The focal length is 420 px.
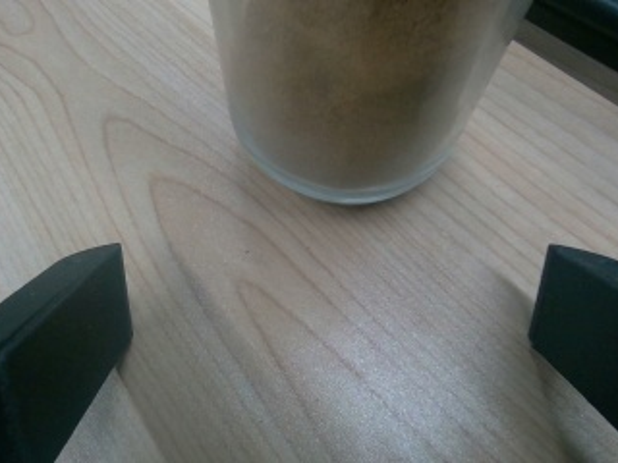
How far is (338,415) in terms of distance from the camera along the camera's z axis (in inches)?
4.09

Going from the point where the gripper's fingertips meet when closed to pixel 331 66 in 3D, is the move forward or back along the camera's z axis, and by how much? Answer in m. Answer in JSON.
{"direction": "back", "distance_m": 0.031}

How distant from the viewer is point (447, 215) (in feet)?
0.431

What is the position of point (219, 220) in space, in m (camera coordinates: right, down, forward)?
(-0.028, -0.003, 0.128)

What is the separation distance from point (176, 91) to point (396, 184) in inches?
3.53

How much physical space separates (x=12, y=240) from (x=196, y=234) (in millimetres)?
56

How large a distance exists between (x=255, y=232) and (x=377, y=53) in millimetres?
66

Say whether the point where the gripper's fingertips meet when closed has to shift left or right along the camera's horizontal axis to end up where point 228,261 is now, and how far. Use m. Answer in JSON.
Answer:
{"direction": "left", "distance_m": 0.027}

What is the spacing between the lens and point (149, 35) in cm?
16.7

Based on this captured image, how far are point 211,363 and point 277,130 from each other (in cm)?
6.3

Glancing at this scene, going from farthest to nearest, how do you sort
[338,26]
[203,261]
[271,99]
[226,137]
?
[226,137], [203,261], [271,99], [338,26]

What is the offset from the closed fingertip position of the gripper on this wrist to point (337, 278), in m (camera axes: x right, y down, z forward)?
(0.004, 0.007, 0.008)

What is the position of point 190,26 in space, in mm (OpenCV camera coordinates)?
(-49, -85, 170)

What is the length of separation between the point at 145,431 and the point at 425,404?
69 millimetres

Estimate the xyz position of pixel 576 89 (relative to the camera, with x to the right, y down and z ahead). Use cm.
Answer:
(9.8, -5.2, 15.7)

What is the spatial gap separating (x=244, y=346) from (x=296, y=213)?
0.043m

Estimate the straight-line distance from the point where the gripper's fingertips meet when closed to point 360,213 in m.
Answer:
0.025

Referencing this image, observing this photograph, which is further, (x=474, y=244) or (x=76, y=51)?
(x=76, y=51)

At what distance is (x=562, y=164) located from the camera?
14.1 cm

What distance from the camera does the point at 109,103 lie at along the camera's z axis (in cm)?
14.9

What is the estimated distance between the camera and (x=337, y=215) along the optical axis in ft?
0.427

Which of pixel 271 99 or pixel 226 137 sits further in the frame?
pixel 226 137

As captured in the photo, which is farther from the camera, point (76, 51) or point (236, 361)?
point (76, 51)

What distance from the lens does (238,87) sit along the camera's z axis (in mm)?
103

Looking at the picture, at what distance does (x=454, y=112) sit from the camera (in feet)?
0.335

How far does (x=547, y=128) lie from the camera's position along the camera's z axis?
0.486 ft

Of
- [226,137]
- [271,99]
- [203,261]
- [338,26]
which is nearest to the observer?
[338,26]
